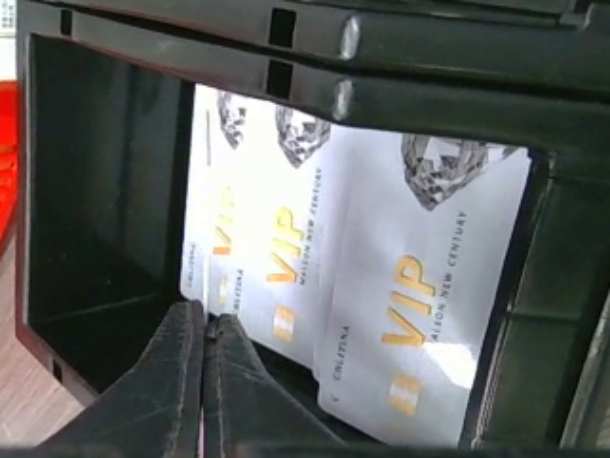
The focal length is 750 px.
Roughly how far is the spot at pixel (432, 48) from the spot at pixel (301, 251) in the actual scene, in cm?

11.0 cm

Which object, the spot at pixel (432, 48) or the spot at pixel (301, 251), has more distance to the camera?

the spot at pixel (301, 251)

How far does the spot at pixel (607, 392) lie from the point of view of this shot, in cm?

16.0 cm

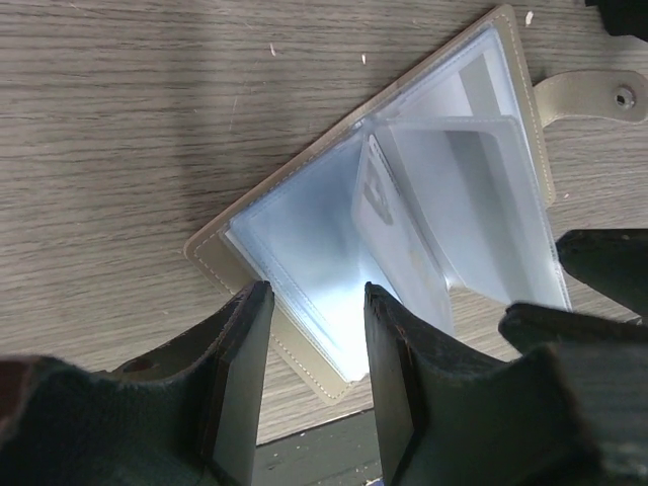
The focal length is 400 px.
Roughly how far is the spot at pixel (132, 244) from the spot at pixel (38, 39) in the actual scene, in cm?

6.4 cm

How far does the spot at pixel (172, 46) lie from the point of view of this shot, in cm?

12.1 cm

